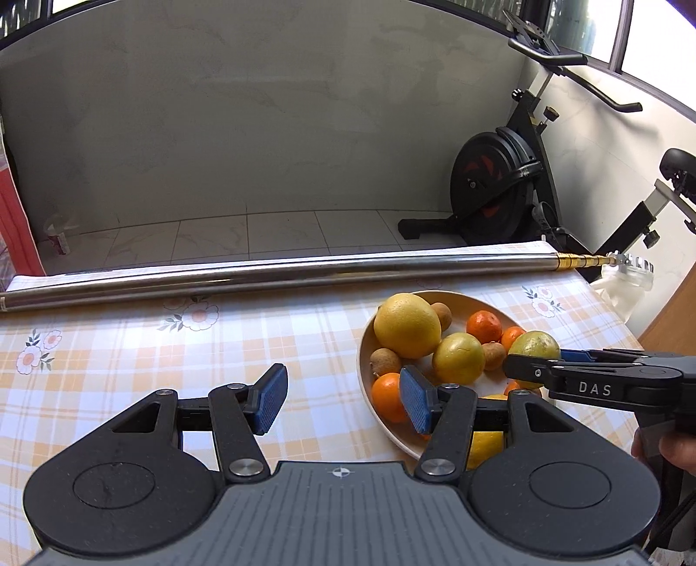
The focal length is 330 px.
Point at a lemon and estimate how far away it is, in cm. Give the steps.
Location: (407, 325)
Opposite edges: (379, 308), (438, 343)
Size in the image = √((438 − 379)² + (343 − 308)²) = 69 px
True size ≈ 5.9 cm
Distance from the camera = focal length × true size / size in the image = 330 × 5.9 / 69 = 28.2 cm
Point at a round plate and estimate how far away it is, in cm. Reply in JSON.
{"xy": [491, 382], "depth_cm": 28.4}
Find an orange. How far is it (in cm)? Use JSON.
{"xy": [387, 405], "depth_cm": 23.0}
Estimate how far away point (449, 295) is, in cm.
33.3
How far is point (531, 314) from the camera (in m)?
0.369
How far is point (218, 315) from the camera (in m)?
0.306
